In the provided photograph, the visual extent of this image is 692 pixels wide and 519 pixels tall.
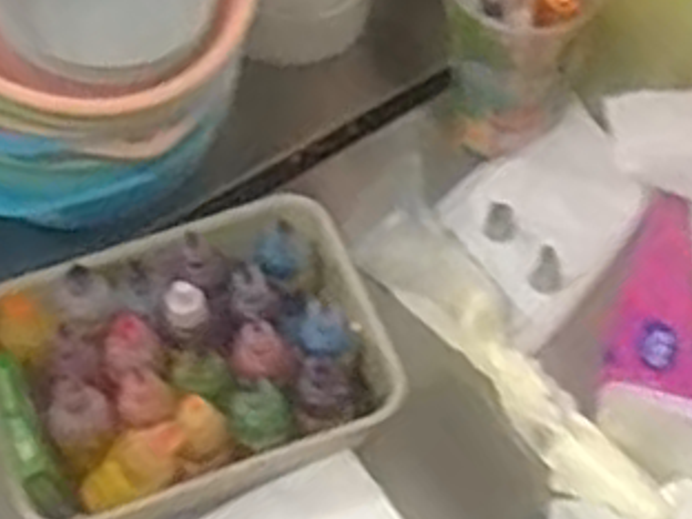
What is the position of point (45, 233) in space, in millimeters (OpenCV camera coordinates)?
(-176, -16, 776)

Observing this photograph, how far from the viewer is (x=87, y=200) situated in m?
0.72

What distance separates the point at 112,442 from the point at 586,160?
0.35 meters

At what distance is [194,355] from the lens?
26.40 inches

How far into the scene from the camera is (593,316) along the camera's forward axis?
75.0 cm

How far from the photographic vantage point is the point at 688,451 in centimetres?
67.7

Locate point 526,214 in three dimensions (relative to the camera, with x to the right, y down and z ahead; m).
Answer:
(0.105, -0.027, 0.768)

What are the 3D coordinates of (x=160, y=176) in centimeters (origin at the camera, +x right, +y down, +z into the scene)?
(-10.4, -4.7, 73.8)

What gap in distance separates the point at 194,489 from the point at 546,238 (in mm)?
250

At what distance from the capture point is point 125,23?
28.90 inches

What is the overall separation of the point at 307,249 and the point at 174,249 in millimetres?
78

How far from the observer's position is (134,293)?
2.296 feet

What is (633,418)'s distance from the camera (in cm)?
68.2

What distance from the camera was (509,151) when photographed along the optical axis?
0.80 metres

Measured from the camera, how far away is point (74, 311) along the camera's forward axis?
2.287 ft
